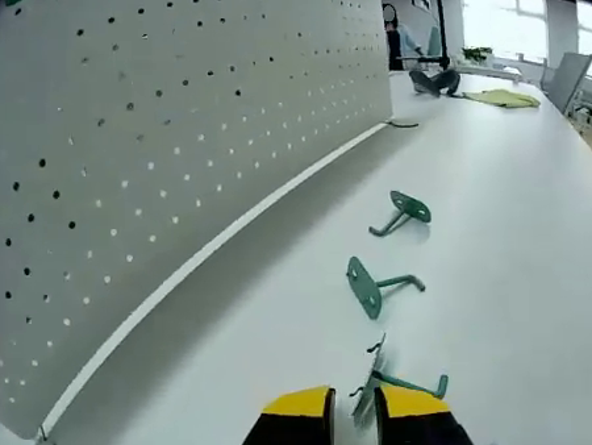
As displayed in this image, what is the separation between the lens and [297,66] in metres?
0.290

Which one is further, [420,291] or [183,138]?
[183,138]

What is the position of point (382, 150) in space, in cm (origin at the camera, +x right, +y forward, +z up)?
(11.9, 37.6, 10.5)

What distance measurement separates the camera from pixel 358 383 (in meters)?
0.125

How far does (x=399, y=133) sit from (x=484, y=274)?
339mm

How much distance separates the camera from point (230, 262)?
240 millimetres

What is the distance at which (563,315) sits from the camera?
0.108m

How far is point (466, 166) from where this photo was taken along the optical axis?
0.293 metres

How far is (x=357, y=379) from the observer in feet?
0.416

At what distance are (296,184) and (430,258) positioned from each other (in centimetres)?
19.5

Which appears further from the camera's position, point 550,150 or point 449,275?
point 550,150

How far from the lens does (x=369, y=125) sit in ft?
1.449

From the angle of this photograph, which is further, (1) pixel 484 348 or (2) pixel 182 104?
(2) pixel 182 104

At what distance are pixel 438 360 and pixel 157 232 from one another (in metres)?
0.224

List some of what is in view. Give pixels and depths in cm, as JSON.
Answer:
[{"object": "upright white pegboard", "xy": [158, 119], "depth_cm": 19.3}]

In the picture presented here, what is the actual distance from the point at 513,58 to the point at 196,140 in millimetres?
5952

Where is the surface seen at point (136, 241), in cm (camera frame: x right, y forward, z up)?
(-13.2, 20.0, -1.1)

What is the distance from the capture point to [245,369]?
149mm
